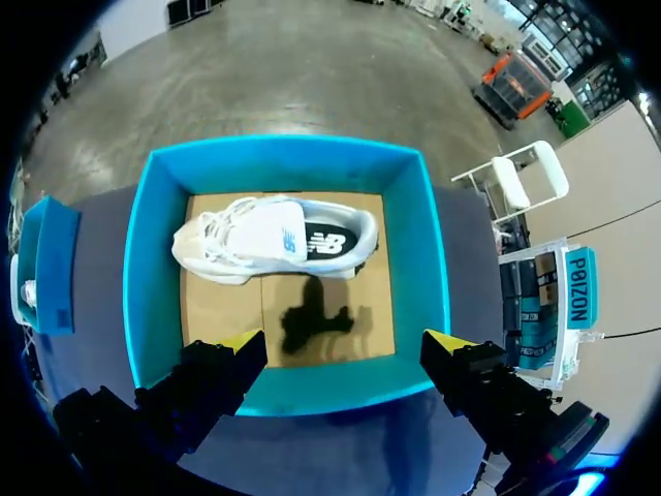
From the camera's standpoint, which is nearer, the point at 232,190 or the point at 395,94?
the point at 232,190

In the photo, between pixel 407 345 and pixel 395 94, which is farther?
pixel 395 94

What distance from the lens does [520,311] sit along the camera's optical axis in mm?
967

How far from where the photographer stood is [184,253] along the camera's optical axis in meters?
0.231

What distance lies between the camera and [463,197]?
45.8 cm

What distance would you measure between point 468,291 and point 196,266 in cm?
49.1

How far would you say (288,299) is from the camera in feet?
1.039

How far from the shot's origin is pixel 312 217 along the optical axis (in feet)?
0.979

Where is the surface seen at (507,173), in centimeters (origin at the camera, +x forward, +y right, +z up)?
(111.9, 112.9, 56.0)

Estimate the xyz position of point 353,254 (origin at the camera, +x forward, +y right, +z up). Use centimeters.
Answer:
(25.2, 1.0, -0.1)

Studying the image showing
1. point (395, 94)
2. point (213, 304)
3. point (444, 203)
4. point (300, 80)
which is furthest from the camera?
point (395, 94)

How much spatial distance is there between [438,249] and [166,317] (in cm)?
37.7

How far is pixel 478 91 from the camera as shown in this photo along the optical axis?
200.6 cm

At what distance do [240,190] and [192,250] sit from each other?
138mm

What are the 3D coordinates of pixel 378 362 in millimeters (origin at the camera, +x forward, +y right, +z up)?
(302, 52, -166)

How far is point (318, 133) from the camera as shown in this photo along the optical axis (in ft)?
4.260

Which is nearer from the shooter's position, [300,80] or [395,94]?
[300,80]

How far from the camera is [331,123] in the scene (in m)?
1.341

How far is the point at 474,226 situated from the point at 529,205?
4.150 ft

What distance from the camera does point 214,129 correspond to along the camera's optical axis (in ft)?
3.692

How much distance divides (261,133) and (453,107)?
81.76 inches

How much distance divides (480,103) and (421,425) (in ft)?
11.748

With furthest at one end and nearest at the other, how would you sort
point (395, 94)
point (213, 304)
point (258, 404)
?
point (395, 94) → point (213, 304) → point (258, 404)
